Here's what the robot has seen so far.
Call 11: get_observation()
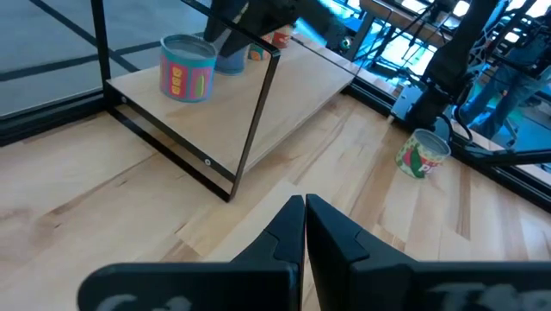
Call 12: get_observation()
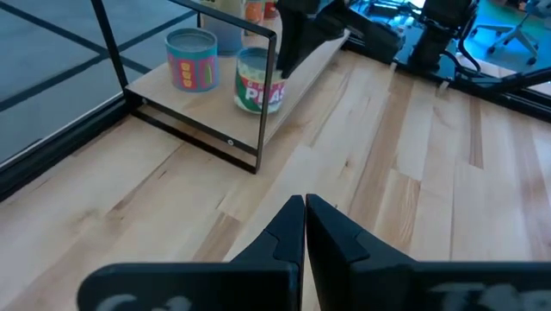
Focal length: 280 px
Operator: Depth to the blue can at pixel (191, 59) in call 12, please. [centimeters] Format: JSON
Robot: {"value_cm": 33.6}
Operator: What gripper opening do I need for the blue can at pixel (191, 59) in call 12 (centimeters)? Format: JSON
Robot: {"value_cm": 6.0}
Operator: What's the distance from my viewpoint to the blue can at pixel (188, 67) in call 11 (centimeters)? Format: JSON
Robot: {"value_cm": 31.1}
